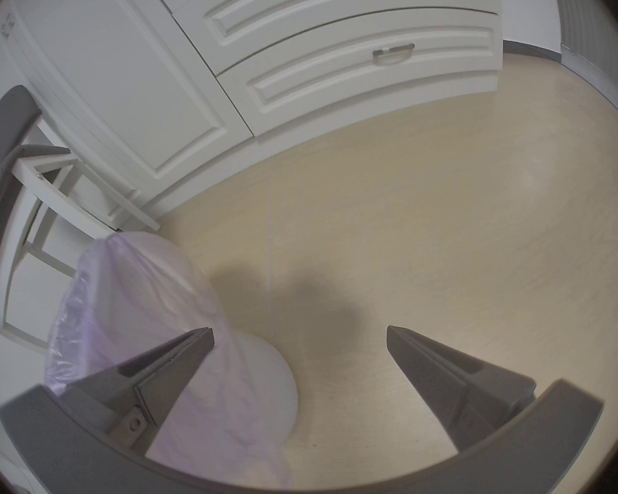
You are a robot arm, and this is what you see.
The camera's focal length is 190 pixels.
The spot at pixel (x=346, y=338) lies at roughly twenty-three centimetres from the camera.
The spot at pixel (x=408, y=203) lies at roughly twenty-nine centimetres from the camera.
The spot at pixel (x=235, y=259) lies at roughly thirty-seven centimetres from the camera.
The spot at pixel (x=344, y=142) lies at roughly forty-three centimetres from the camera.
